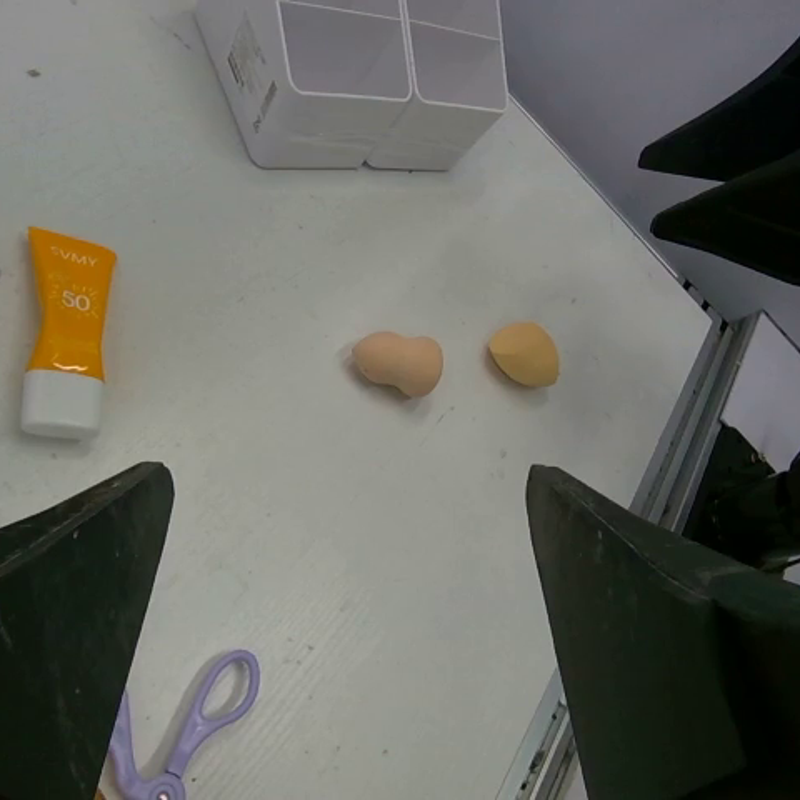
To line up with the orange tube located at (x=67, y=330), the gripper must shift left.
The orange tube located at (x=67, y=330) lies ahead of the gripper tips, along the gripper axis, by 14.5 centimeters.
